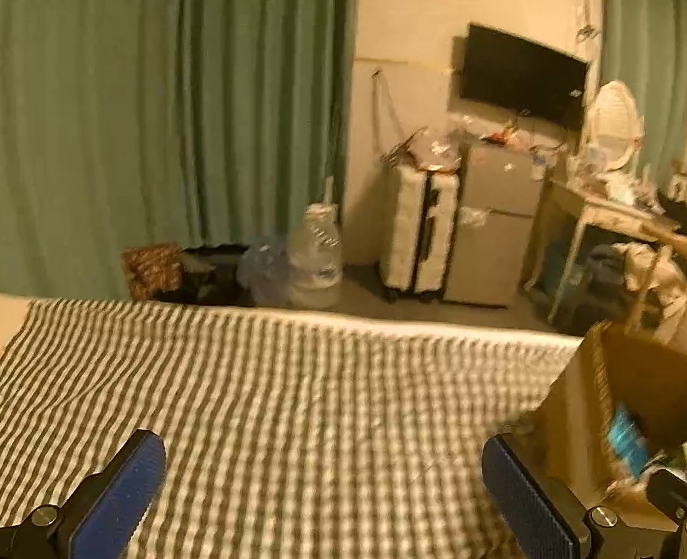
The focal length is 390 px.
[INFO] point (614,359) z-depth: 37.4 centimeters
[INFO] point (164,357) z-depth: 50.3 centimeters
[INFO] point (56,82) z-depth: 85.9 centimeters
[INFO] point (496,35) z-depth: 157.5 centimeters
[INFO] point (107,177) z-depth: 130.9 centimeters
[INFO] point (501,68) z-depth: 166.0 centimeters
